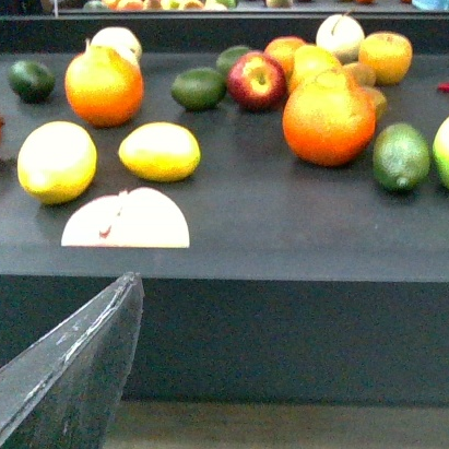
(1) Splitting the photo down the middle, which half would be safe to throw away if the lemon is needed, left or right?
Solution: right
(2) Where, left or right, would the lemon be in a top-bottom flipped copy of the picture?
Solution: left
